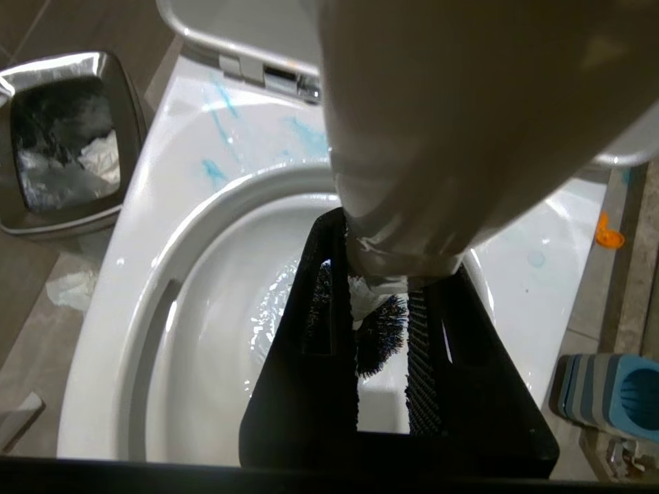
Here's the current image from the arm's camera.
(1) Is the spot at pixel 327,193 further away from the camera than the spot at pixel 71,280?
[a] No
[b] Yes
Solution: [a] No
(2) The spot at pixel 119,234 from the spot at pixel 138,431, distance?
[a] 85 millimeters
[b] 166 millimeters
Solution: [b] 166 millimeters
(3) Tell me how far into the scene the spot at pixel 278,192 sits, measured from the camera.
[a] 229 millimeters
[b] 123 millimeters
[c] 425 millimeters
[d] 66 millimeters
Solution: [c] 425 millimeters
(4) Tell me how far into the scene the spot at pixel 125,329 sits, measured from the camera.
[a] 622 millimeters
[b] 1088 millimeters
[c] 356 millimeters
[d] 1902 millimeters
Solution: [c] 356 millimeters
